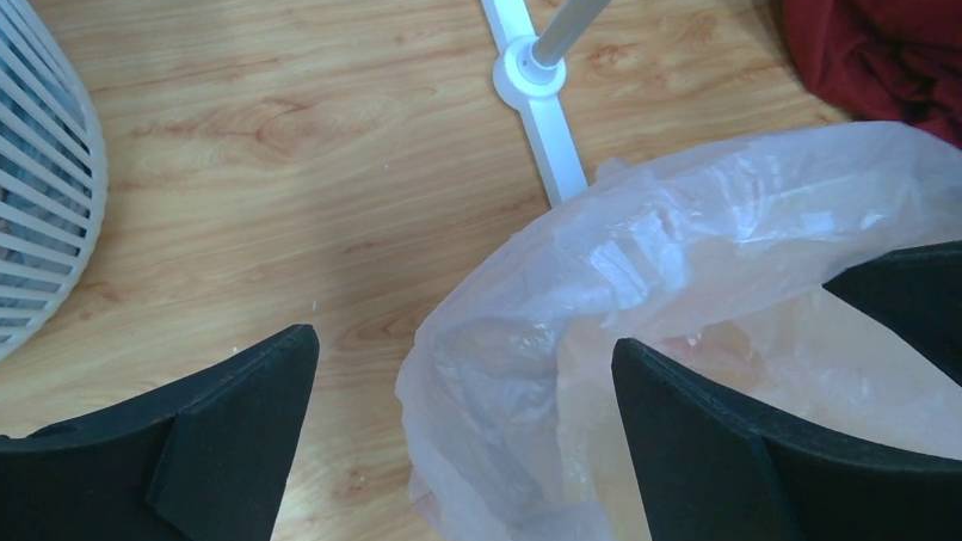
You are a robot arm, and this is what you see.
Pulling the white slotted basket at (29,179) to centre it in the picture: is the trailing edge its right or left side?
Left
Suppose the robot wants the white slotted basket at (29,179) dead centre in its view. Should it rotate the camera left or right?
Left
